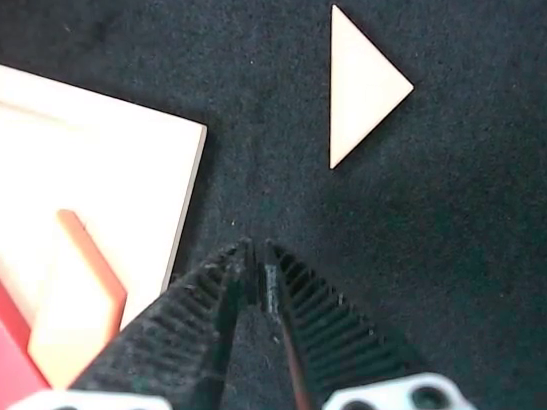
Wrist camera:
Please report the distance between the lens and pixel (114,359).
8.8 centimeters
